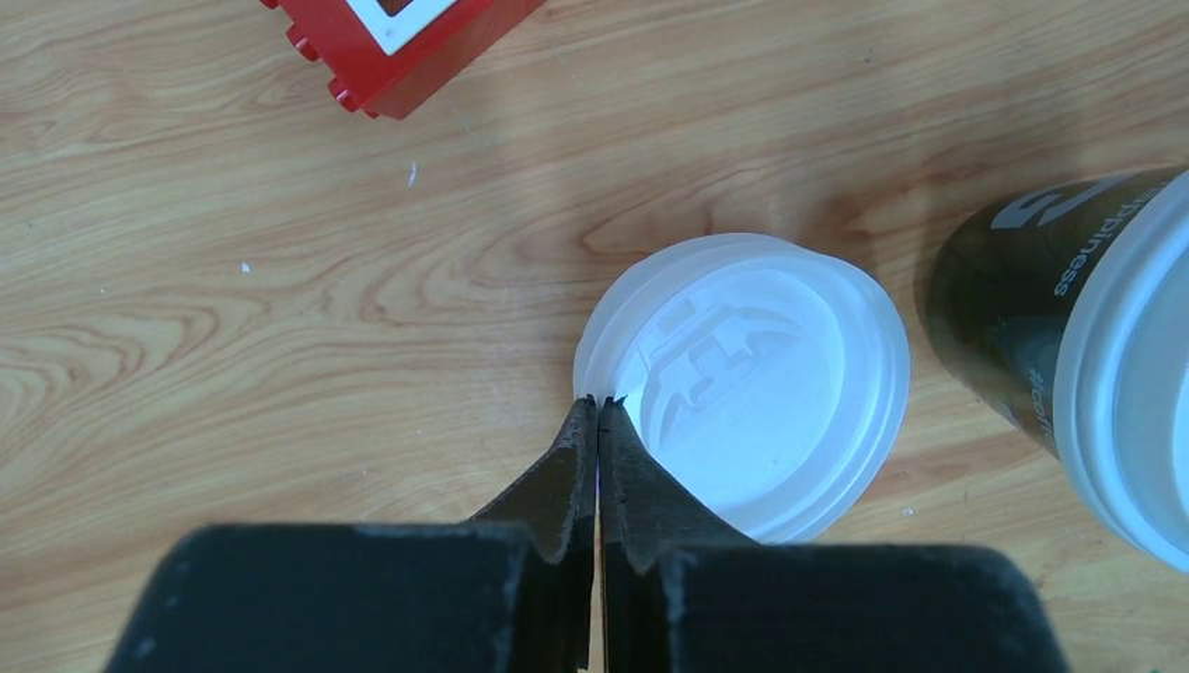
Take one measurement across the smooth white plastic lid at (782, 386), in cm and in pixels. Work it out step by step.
True size ≈ 9.4 cm
Opposite edges: (637, 264), (878, 467)
Size in the image = √((878 − 637)² + (467 − 264)²) = 315 px
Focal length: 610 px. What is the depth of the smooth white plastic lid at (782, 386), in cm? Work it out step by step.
Depth = focal length × true size ÷ size in the image = 610 × 9.4 ÷ 315 = 18.2 cm
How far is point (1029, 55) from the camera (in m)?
0.180
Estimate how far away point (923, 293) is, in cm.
19.8
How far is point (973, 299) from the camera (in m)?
0.158
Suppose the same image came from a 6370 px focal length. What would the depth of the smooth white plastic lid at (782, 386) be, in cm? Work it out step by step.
Depth = focal length × true size ÷ size in the image = 6370 × 9.4 ÷ 315 = 190.1 cm
